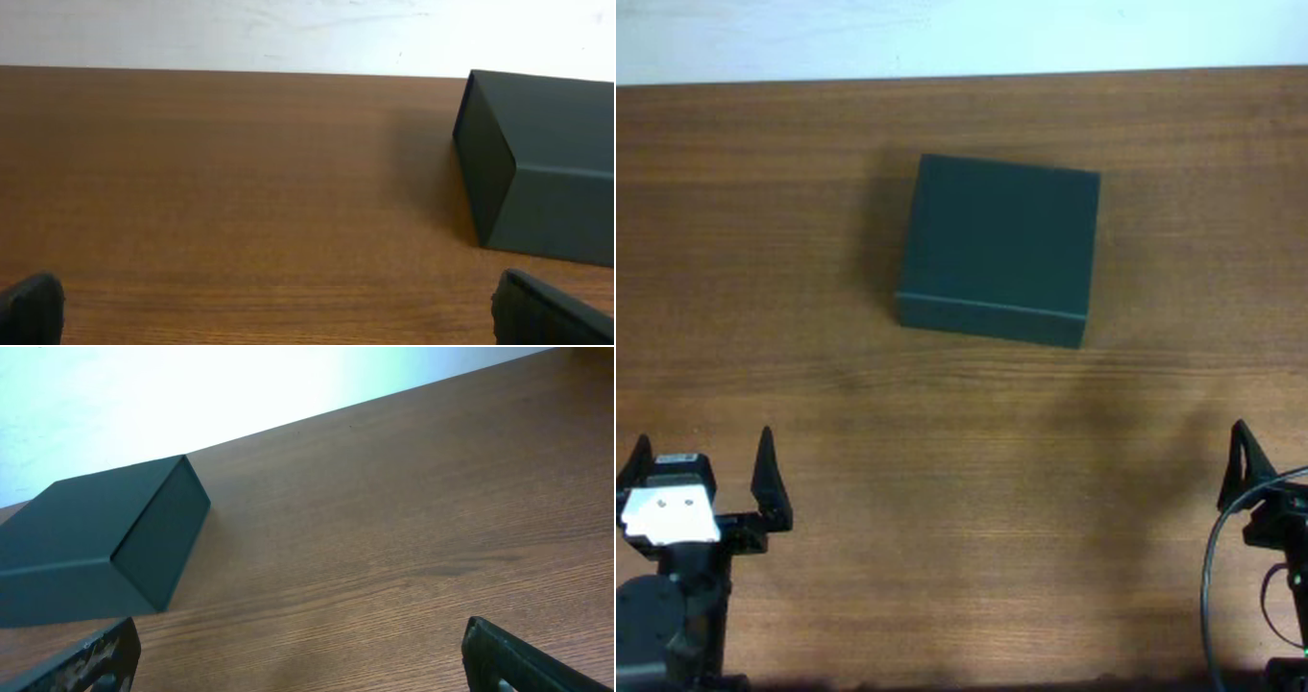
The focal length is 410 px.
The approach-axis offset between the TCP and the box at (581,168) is 17.1 centimetres.
